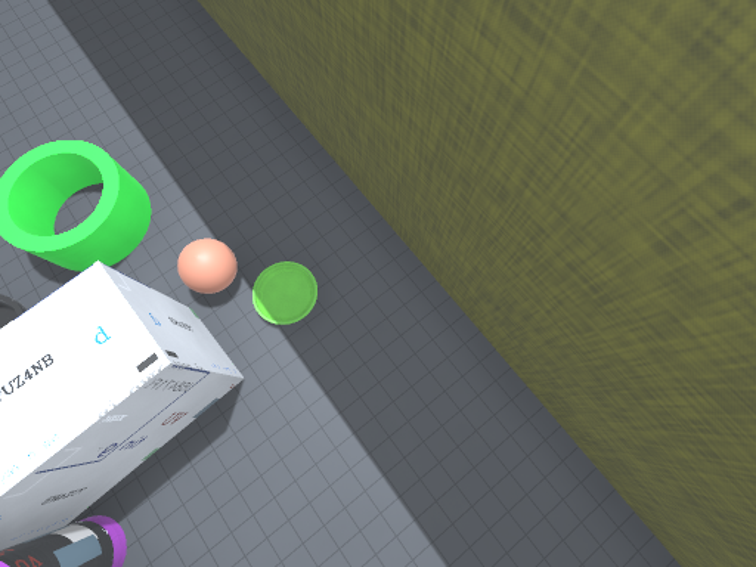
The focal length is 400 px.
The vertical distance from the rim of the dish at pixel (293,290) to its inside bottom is 0.006 metres.
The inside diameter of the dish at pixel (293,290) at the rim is 0.052 metres.
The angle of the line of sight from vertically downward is 17 degrees.
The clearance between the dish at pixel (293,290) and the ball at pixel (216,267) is 0.017 metres.
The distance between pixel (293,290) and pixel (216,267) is 0.065 metres.
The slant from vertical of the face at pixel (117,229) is 0 degrees.
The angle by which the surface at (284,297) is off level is 0 degrees.
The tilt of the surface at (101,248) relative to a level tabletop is 90 degrees.
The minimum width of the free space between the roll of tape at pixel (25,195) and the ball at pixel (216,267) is 0.058 metres.
